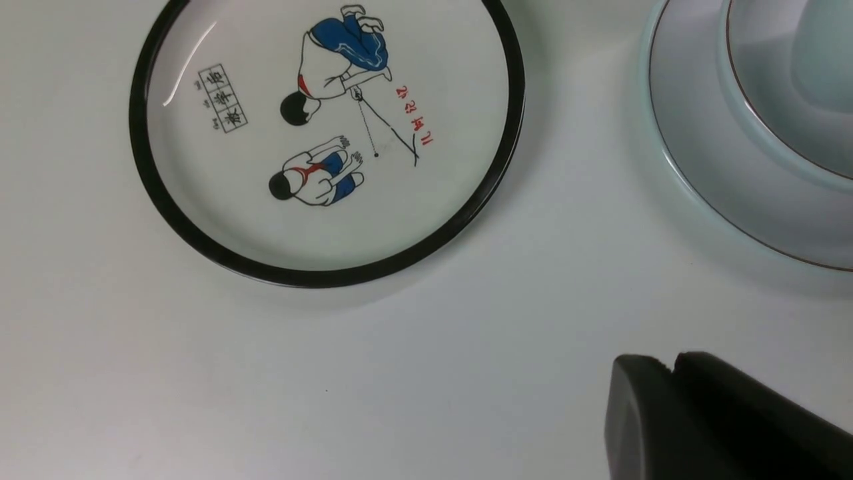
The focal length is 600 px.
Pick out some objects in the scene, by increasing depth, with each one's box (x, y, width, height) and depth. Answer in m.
- white bowl: [640, 0, 213, 270], 0.283 m
- white plate: [130, 0, 394, 287], 0.299 m

